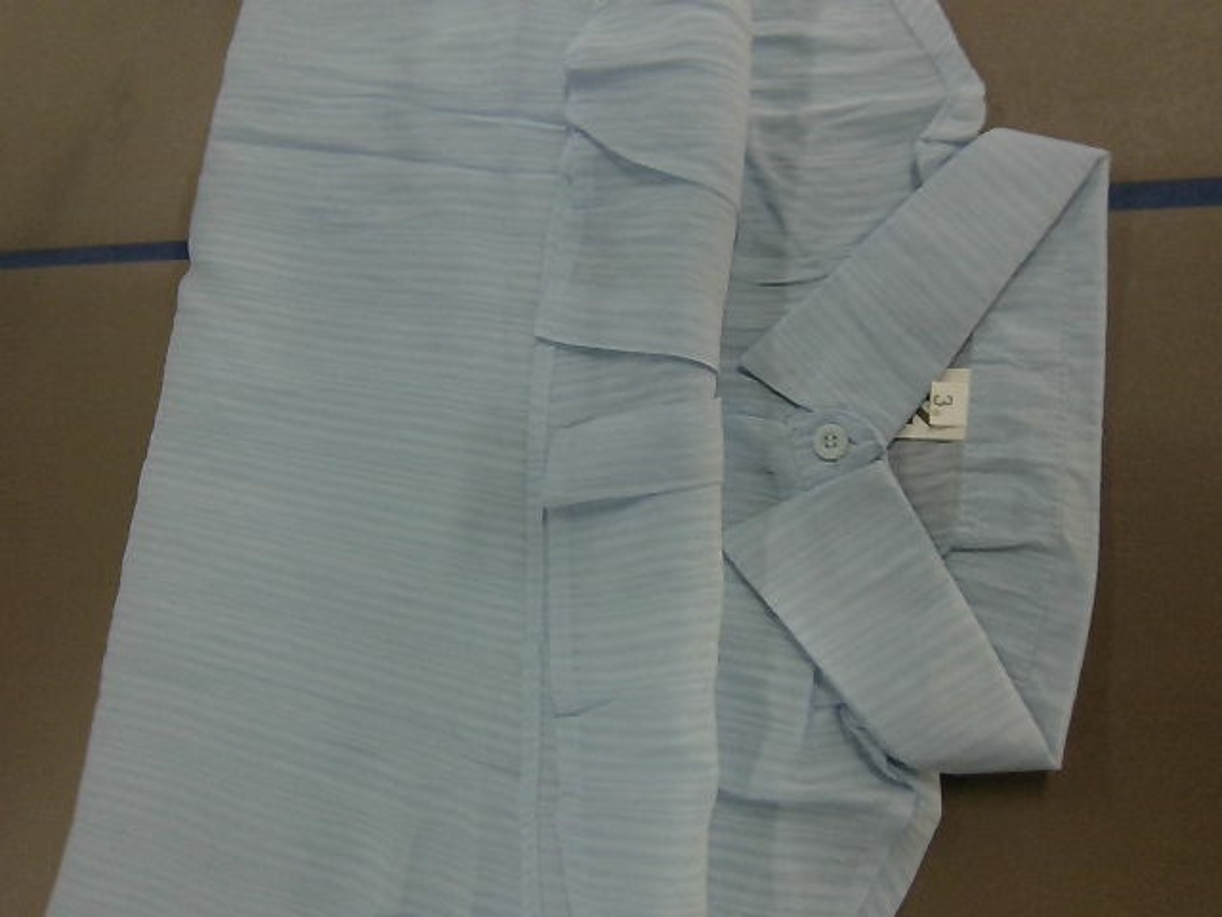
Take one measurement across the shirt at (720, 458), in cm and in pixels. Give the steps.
Real span ≈ 38.6 cm
Endpoints: (147, 458), (1096, 458)
Apparent span = 1096 − 147 = 949 px
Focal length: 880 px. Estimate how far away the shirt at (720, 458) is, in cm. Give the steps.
Distance from the camera = focal length × real span / apparent span = 880 × 38.6 / 949 = 35.8 cm
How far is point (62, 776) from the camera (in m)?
0.387
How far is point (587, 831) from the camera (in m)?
0.307
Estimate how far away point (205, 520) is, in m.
0.386
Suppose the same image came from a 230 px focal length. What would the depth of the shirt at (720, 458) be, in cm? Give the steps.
Distance from the camera = focal length × real span / apparent span = 230 × 38.6 / 949 = 9.4 cm
